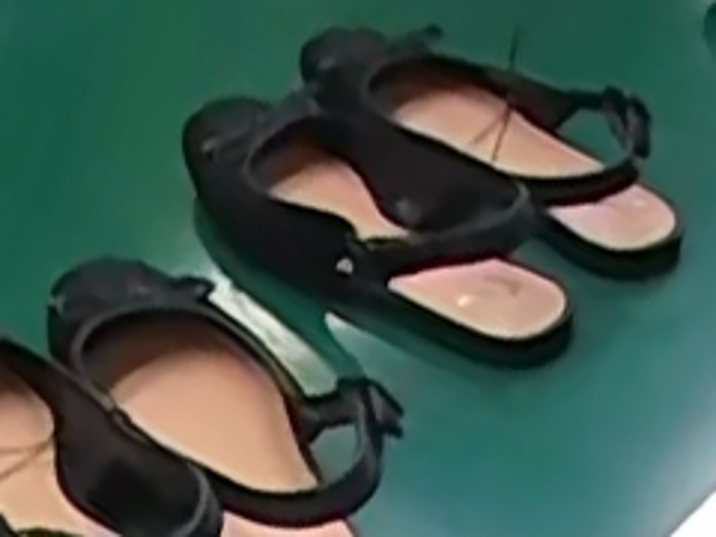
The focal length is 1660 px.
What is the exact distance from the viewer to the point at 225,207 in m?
0.884

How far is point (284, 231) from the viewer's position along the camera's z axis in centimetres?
85.2

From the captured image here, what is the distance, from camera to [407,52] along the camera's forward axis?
100.6cm

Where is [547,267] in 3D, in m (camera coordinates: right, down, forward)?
(0.098, -0.001, 0.862)

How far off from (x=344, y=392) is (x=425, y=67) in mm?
383

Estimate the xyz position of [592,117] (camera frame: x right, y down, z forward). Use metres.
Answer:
(0.129, -0.083, 0.915)

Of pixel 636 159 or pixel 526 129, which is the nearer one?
pixel 636 159

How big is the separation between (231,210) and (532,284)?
17.2cm

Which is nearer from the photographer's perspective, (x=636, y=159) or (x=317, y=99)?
(x=636, y=159)

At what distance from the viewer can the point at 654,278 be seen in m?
0.863

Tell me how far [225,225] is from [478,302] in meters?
0.147

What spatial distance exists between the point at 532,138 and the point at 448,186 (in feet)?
0.441

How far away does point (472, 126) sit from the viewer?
0.979 metres

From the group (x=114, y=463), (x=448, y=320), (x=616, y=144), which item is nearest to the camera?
(x=114, y=463)

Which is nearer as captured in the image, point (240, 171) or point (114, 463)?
point (114, 463)

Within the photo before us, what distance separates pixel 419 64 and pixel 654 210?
201 millimetres

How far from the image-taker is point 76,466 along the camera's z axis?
28.57 inches

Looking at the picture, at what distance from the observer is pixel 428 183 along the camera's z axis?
0.872 metres

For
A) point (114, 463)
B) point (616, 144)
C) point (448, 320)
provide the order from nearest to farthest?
point (114, 463) → point (448, 320) → point (616, 144)

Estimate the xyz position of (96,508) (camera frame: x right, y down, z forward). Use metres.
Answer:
(-0.112, 0.103, 0.706)

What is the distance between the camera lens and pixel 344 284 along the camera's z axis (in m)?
0.818

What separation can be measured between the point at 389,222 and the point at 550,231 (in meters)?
0.089

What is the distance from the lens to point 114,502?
2.300ft
